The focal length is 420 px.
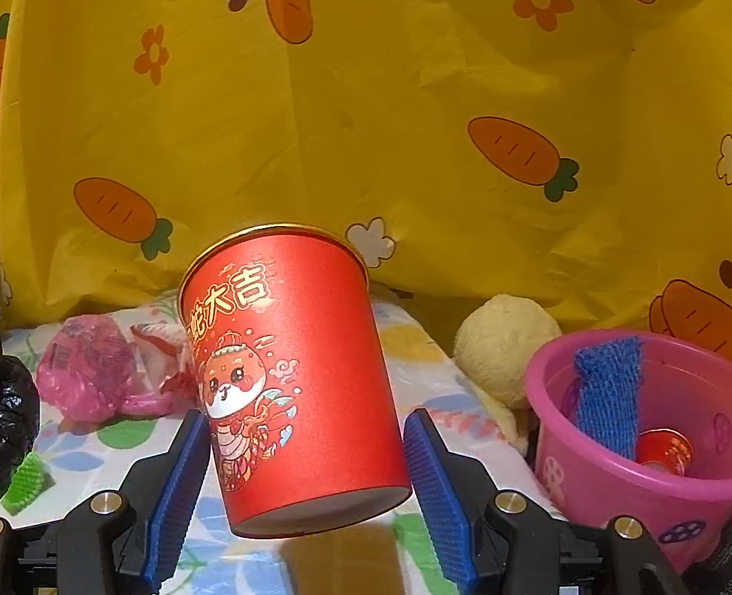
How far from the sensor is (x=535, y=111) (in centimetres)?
49.2

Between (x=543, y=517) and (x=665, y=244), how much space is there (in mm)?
524

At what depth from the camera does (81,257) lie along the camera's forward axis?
1.568 ft

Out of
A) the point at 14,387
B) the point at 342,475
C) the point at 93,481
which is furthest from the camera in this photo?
the point at 93,481

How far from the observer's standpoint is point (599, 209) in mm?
534

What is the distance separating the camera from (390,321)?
49.9 cm

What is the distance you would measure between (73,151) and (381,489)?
58.8 cm

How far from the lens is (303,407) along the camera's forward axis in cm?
9.5

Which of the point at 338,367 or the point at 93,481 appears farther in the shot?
the point at 93,481

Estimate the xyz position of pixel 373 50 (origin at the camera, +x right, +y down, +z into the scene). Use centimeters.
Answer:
(1.8, -30.7, 46.5)

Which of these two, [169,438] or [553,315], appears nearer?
[169,438]

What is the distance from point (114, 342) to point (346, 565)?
0.893ft

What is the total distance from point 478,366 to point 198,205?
387 mm

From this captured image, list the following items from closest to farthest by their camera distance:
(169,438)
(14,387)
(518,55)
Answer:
(14,387) → (169,438) → (518,55)

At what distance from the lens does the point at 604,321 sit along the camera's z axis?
565mm

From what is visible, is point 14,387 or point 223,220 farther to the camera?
point 223,220

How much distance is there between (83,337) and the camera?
299 millimetres

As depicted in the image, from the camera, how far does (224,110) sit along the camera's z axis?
0.413m

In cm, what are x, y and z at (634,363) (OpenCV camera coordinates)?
(23.8, 5.3, 31.5)

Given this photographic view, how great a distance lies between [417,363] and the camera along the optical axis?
427 mm

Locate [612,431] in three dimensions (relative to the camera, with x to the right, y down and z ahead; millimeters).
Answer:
(218, 111, 311)

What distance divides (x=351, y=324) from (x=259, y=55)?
1.243 feet

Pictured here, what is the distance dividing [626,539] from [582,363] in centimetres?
32.1
